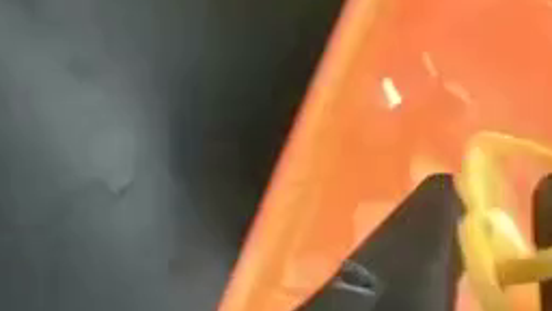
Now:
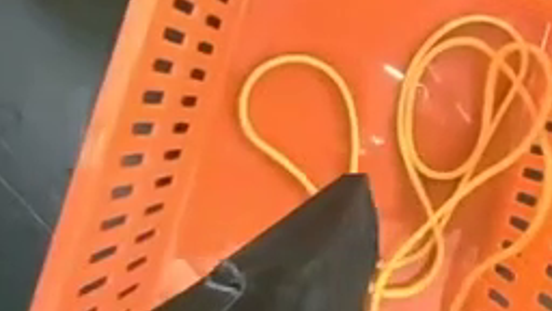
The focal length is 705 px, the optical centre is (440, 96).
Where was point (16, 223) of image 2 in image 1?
[184, 175]
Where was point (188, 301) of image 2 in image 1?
on the gripper
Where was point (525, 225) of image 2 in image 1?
out of view
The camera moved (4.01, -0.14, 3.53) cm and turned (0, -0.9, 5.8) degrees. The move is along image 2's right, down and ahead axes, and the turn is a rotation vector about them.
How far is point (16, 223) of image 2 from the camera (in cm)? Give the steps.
Match in image 1: (184, 175)
Lens distortion: small
With the camera's turn undone = (184, 175) rotated by (0, 0.9, -5.8) degrees = (206, 199)
Parallax in x = 206 - 16 = 190 px
Pixels from centre = 206 - 440 = -234 px
Depth = (focal length · move right - pixels from centre · move ahead) / parallax = (705 · 4.01 - (-234) · 3.53) / 190 = (2827.05 - (-826.02)) / 190 = 3653.07 / 190 = 19.2 cm
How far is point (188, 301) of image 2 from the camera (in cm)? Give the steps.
Match in image 1: it moves with the camera, so can't triangulate
Depth ≈ 6.6 cm
